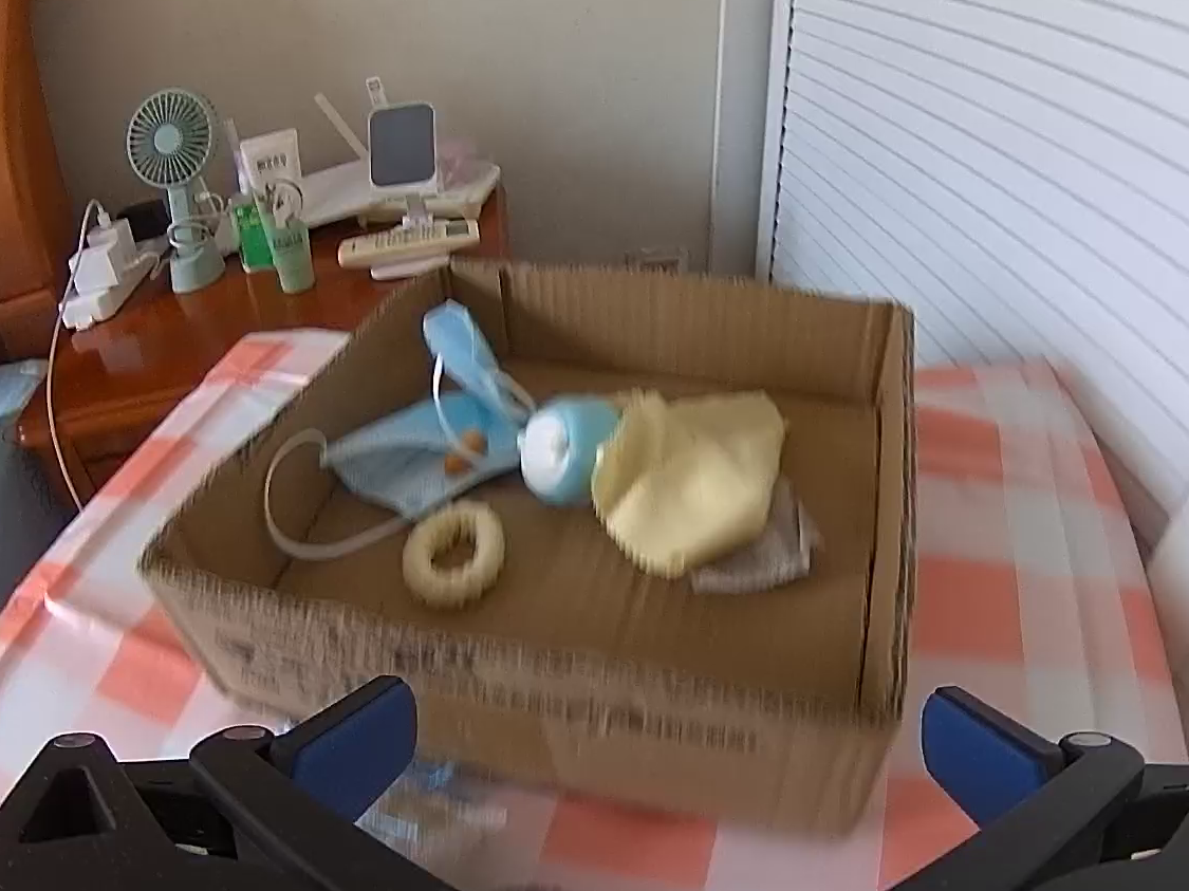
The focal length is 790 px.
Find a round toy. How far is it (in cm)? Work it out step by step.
Position in the image: (466, 522)
Opposite edges: (405, 580), (502, 531)
Apparent size = √((502 − 405)² + (580 − 531)²) = 109 px
True size ≈ 4.3 cm
Depth = focal length × true size ÷ apparent size = 790 × 4.3 ÷ 109 = 31.2 cm
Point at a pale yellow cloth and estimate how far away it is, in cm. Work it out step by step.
Position in the image: (684, 480)
Opposite edges: (592, 485), (773, 485)
Apparent size = 773 − 592 = 181 px
True size ≈ 6.9 cm
Depth = focal length × true size ÷ apparent size = 790 × 6.9 ÷ 181 = 30.1 cm
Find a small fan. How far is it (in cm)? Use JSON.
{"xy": [172, 131], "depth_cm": 58.9}
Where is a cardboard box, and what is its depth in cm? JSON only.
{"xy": [590, 675], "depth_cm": 19.6}
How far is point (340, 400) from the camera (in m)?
0.33
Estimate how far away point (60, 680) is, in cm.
27.1
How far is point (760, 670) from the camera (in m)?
0.27
